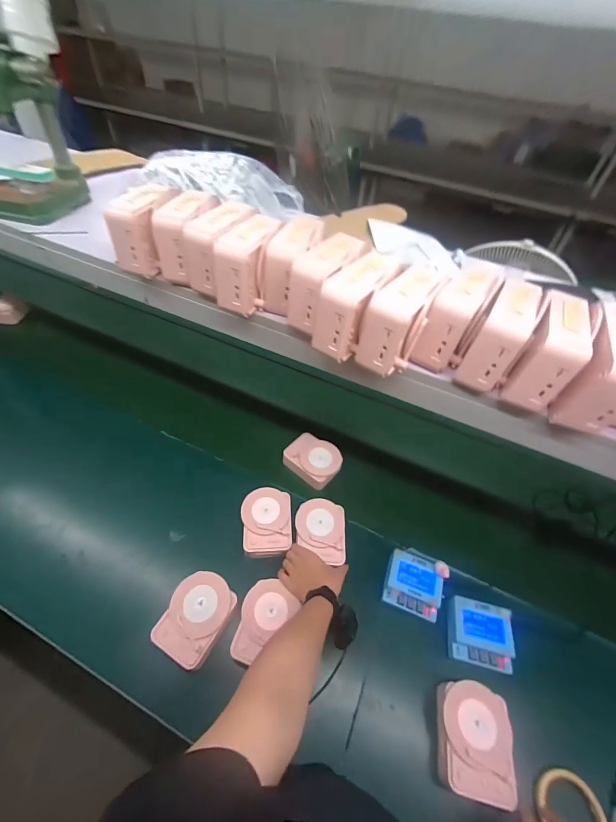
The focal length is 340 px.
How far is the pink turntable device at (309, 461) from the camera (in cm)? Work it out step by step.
Opposite edges: (292, 441), (335, 476)
True span ≈ 13.7 cm
Apparent span = √((335 - 292)² + (476 - 441)²) = 55 px
Depth = focal length · true span / apparent span = 340 · 13.7 / 55 = 84.7 cm
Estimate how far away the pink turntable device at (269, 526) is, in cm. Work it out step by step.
Opposite edges: (266, 487), (266, 556)
True span ≈ 14.6 cm
Apparent span = 556 - 487 = 69 px
Depth = focal length · true span / apparent span = 340 · 14.6 / 69 = 71.9 cm
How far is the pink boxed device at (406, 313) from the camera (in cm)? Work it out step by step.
Opposite edges: (424, 263), (371, 371)
True span ≈ 14.3 cm
Apparent span = √((424 - 371)² + (371 - 263)²) = 120 px
Depth = focal length · true span / apparent span = 340 · 14.3 / 120 = 40.5 cm
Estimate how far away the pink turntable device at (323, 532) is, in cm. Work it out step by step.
Opposite edges: (324, 498), (325, 562)
True span ≈ 13.3 cm
Apparent span = √((325 - 324)² + (562 - 498)²) = 64 px
Depth = focal length · true span / apparent span = 340 · 13.3 / 64 = 70.7 cm
